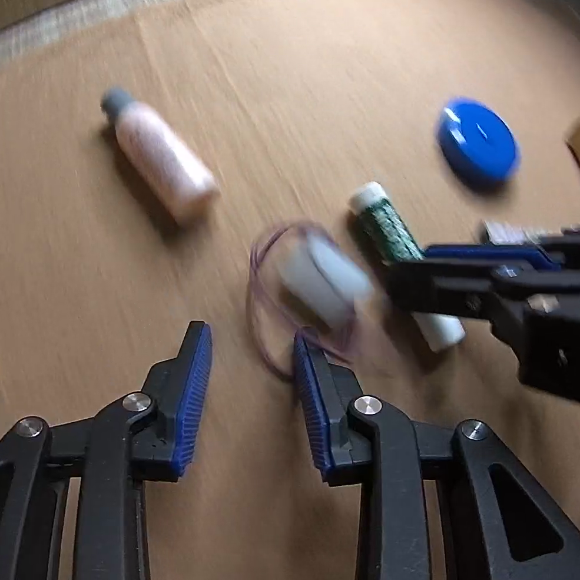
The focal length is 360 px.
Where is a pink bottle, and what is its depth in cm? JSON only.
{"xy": [162, 159], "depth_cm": 12.1}
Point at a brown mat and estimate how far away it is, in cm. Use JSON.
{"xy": [280, 74], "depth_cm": 16.2}
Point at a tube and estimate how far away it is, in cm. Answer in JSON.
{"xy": [386, 230], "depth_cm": 12.4}
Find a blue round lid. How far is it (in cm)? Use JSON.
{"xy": [479, 143], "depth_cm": 14.3}
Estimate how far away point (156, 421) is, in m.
0.073
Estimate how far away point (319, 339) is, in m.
0.118
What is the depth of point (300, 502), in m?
0.098
